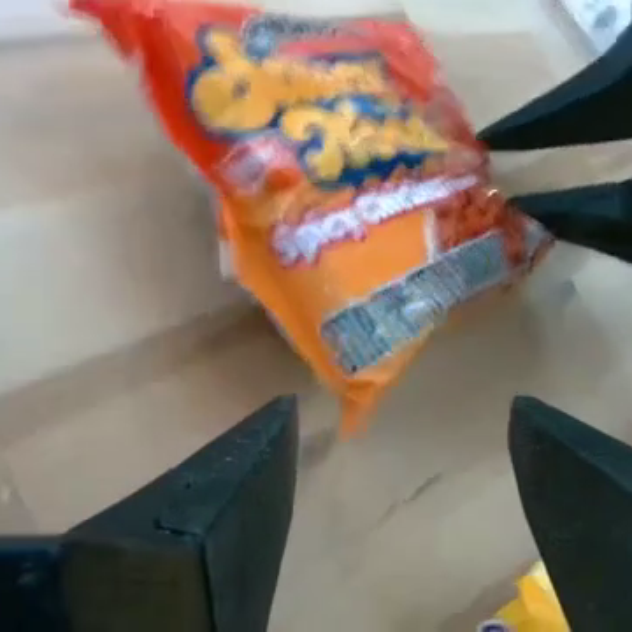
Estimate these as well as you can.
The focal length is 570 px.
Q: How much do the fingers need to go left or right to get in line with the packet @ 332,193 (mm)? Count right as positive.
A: -16
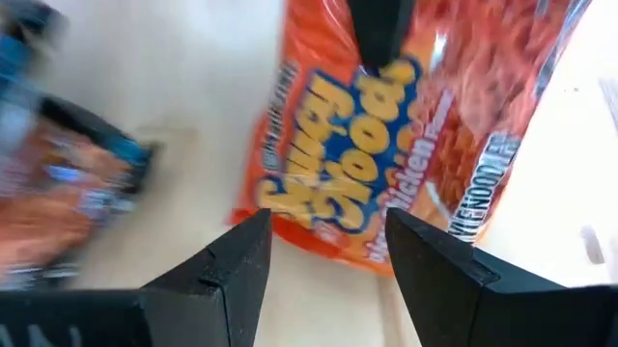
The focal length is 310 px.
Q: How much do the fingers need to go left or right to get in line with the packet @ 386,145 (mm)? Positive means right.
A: 21
